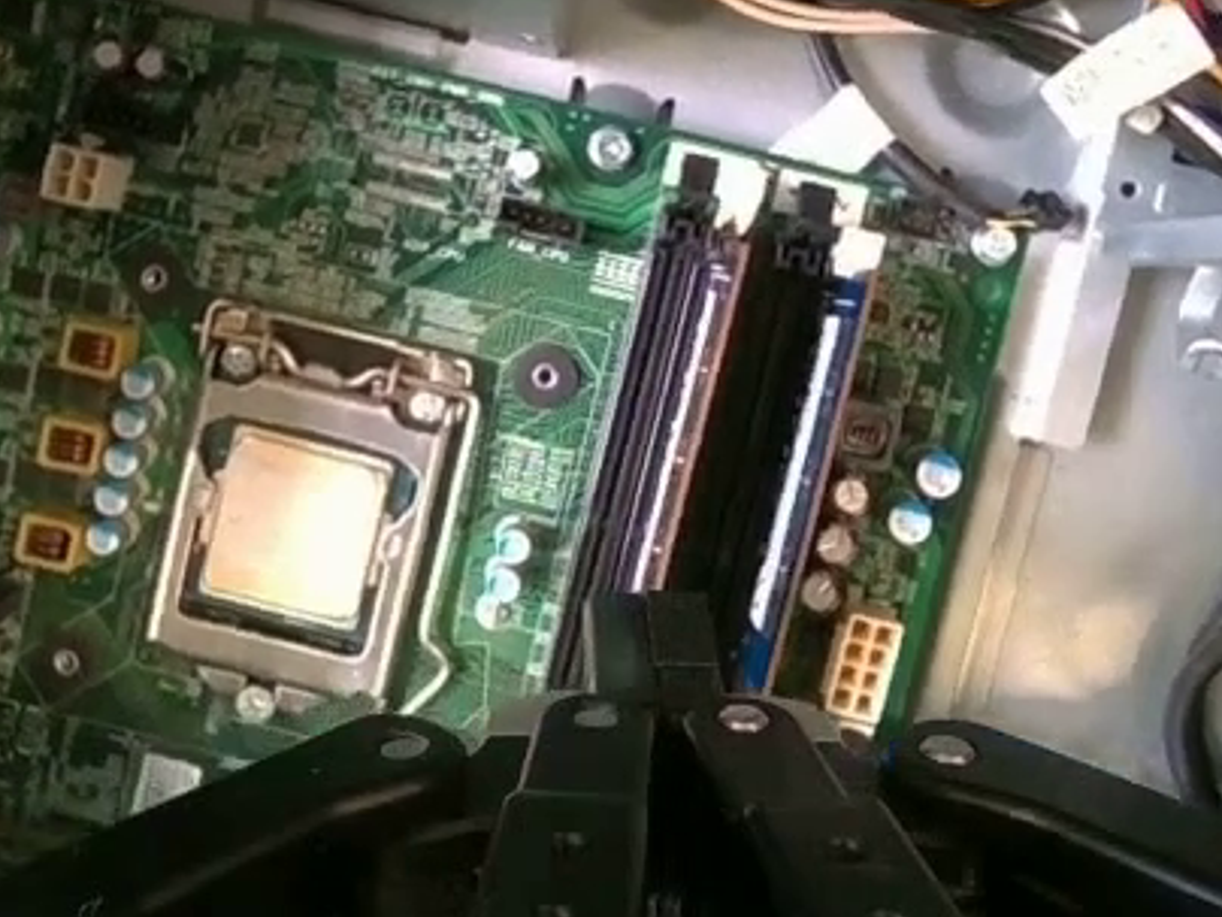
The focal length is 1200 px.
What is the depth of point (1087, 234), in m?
0.23
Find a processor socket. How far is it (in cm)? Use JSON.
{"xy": [313, 528], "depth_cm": 21.9}
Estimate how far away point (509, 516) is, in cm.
22.4
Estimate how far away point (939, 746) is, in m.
0.11
